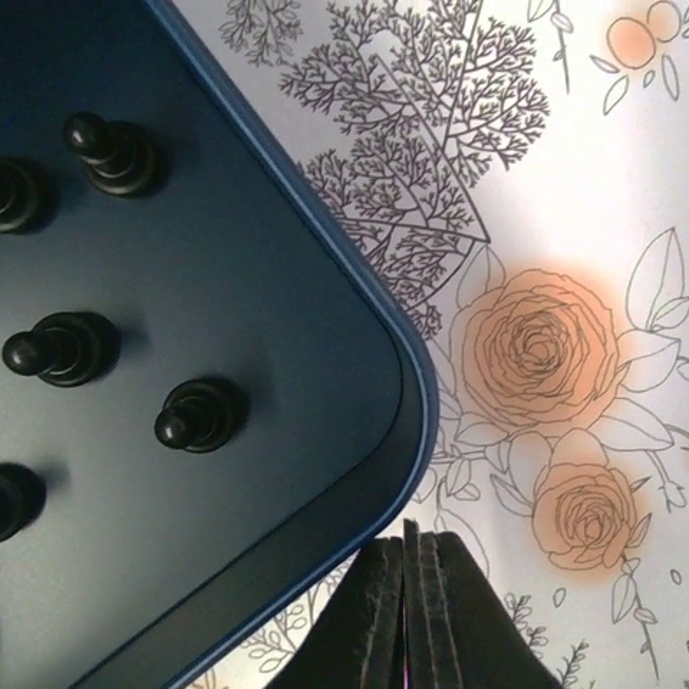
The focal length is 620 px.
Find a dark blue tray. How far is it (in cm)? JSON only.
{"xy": [177, 541], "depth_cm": 13.6}
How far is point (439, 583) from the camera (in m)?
0.074
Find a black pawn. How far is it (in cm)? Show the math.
Pixel: (114, 147)
Endpoints: (91, 113), (140, 193)
Apparent size = sqrt((140 - 91)^2 + (193 - 113)^2) = 94 px
True size: about 1.8 cm
Distance from the camera = focal length * true size / apparent size = 620 * 1.8 / 94 = 11.9 cm
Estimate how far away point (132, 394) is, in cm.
13.2
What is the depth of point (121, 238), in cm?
13.0
